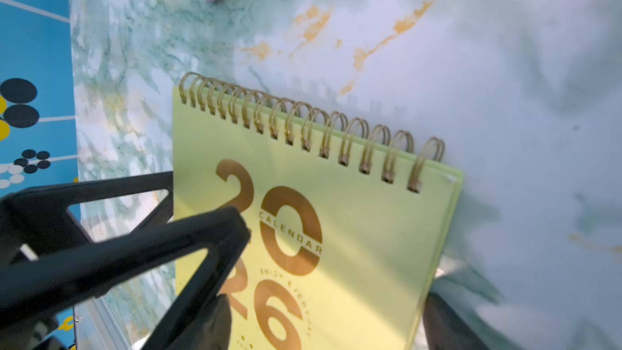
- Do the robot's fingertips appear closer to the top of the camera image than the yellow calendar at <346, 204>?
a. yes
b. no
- b.
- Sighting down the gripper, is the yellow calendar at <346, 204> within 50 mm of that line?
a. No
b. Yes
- b.
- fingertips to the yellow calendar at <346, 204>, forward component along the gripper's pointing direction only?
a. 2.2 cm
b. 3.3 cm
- a.
